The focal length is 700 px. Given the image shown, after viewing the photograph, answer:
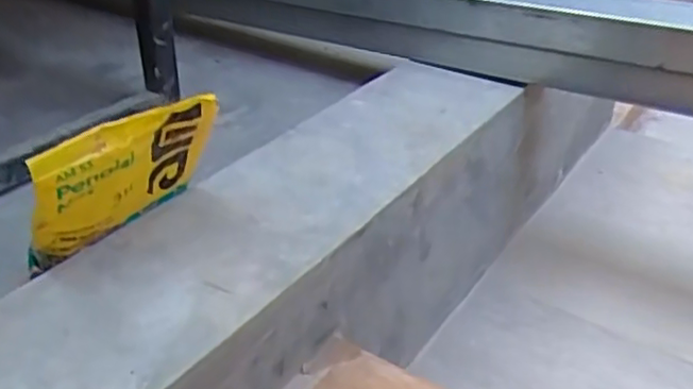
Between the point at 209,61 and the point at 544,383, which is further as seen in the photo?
the point at 209,61

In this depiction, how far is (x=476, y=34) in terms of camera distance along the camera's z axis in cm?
87.7

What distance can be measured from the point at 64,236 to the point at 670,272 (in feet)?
2.727

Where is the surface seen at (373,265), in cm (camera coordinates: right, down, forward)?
(2.5, 6.6, 65.1)

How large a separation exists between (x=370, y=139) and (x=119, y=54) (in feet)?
1.760

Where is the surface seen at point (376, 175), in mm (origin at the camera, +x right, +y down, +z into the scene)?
(29, -18, 672)

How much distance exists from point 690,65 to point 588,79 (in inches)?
4.34

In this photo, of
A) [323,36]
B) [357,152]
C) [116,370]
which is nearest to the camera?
[116,370]

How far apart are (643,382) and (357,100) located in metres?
0.464

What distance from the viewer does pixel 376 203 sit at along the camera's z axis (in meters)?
0.635

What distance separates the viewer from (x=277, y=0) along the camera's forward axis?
1.045 metres

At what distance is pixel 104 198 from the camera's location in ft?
1.767

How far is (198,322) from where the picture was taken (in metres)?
0.497

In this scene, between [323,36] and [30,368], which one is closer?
[30,368]

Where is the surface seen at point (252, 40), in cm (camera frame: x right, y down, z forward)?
(-15.6, -25.4, 115.9)

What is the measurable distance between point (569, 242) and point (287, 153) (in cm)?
52.4

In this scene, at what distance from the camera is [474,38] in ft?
2.898

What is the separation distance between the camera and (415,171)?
2.236ft

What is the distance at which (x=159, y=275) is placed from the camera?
0.546 meters

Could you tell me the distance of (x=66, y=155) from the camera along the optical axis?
0.489 m

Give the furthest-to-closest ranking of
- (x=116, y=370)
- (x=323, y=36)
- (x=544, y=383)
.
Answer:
(x=323, y=36), (x=544, y=383), (x=116, y=370)

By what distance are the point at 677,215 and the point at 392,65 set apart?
54.0cm

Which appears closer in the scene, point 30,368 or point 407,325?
point 30,368
